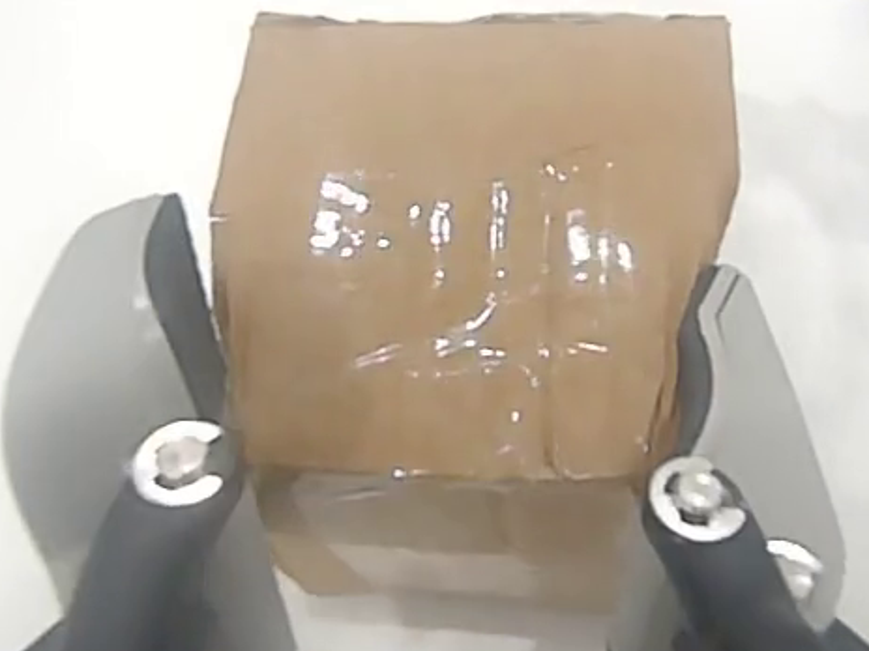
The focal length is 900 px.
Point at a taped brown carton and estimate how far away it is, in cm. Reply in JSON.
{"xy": [476, 130], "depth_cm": 13.8}
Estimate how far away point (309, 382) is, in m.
0.13
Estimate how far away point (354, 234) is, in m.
0.13
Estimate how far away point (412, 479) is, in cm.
12.5
